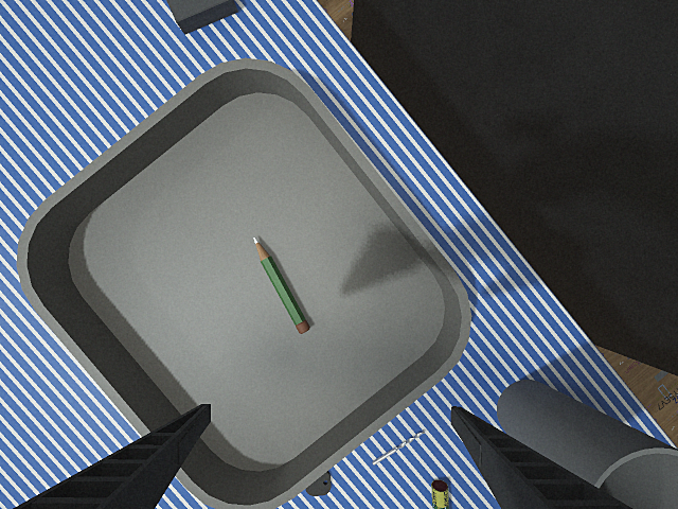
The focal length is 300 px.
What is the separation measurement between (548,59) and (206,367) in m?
0.627

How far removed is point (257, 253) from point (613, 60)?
0.519m

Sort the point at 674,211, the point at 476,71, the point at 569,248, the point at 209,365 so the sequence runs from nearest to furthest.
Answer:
the point at 209,365 < the point at 674,211 < the point at 476,71 < the point at 569,248

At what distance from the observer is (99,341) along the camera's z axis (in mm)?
246

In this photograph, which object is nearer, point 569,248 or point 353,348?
point 353,348

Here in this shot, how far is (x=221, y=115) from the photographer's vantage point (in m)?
0.260

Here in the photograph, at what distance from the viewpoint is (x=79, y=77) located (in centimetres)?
26.0

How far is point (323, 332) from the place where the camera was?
26.7cm

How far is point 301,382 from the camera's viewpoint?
10.54 inches

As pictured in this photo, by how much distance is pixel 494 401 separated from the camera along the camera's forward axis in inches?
10.80

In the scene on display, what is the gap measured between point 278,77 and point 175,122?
88 mm

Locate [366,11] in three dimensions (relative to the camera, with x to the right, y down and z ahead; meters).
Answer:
(0.068, -0.610, 0.764)

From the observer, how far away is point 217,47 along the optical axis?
26.2cm

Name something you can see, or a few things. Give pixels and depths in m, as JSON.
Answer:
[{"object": "tray", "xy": [209, 302], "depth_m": 0.264}, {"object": "pencil", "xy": [282, 290], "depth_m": 0.255}, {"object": "cup", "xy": [591, 444], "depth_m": 0.180}, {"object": "block", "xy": [199, 13], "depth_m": 0.246}]

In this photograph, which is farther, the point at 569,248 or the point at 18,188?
the point at 569,248

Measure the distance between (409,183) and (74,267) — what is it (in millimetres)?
298

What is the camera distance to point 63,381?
0.876 feet

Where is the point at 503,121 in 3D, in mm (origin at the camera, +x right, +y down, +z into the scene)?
(343, -277, 635)
